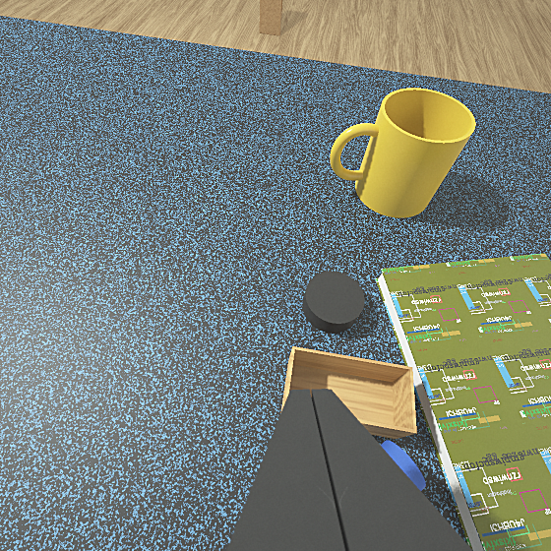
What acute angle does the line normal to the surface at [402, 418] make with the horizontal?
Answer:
0 degrees
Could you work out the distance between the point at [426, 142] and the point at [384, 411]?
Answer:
208 mm
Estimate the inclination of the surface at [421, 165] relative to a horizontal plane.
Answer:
90 degrees
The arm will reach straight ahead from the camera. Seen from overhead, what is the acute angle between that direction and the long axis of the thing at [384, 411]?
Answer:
85 degrees
